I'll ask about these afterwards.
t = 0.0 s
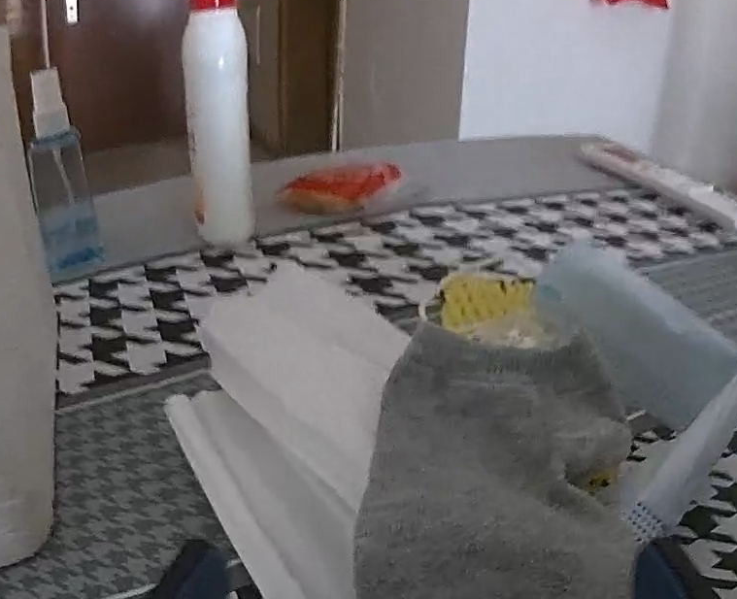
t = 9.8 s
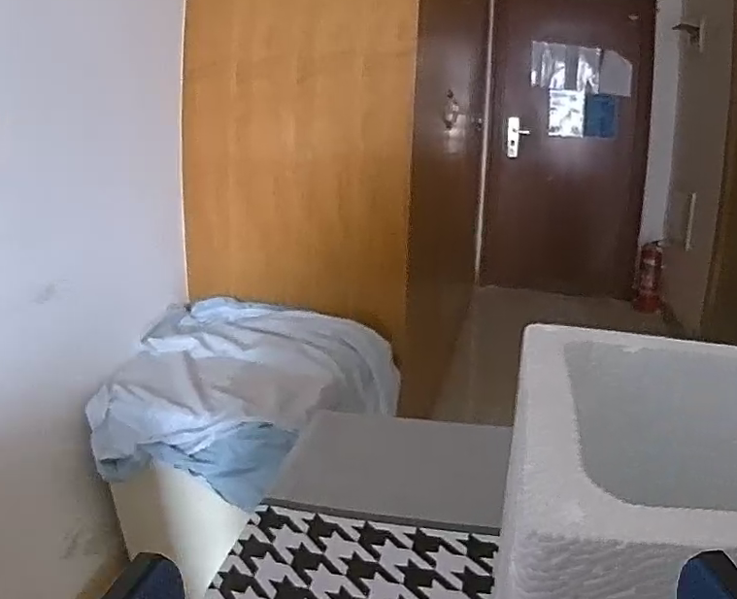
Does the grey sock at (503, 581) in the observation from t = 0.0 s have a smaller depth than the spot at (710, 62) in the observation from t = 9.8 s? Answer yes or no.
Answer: yes
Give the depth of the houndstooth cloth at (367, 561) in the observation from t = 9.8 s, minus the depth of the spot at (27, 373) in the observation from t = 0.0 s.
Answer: 15.7cm
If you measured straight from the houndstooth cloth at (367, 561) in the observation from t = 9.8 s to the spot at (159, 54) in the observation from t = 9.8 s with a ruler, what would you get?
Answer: about 131.3cm
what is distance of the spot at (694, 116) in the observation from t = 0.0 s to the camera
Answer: about 174.5cm
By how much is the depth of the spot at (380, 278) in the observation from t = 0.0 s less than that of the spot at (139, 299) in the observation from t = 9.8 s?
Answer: 101.2cm
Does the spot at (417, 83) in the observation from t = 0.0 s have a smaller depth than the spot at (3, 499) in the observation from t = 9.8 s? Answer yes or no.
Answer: no
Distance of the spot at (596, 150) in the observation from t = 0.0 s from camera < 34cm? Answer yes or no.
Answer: no
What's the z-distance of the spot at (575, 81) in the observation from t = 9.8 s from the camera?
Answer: about 345.9cm
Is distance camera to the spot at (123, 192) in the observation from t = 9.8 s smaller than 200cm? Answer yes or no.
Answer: yes
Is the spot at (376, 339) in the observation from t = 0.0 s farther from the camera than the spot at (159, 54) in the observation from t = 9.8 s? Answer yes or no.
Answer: no
